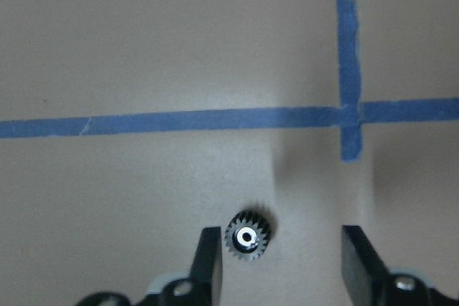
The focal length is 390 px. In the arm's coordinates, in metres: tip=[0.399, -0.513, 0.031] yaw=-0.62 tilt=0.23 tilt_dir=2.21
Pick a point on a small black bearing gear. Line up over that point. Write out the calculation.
Small black bearing gear: pixel (248, 229)
Spot straight below the gripper: (291, 219)
Gap right in the image: about -0.021 m
Gap up in the image: about -0.004 m
Image right, in the arm's axes = (cos(yaw), sin(yaw)) = (cos(-0.62), sin(-0.62)) = (0.814, -0.581)
Image up, in the arm's axes = (-sin(yaw), cos(yaw)) = (0.581, 0.814)
Move = gap right * image right + gap up * image up = -0.021 * (0.814, -0.581) + (-0.004) * (0.581, 0.814) = (-0.019, 0.009) m
New position = tip + move = (0.399, -0.513) + (-0.019, 0.009) = (0.380, -0.504) m
Length of the move = sqrt((-0.019)^2 + 0.009^2) = 0.021 m
Lined up to begin with (within 0.02 m)? 0.021 >= 0.02, so no
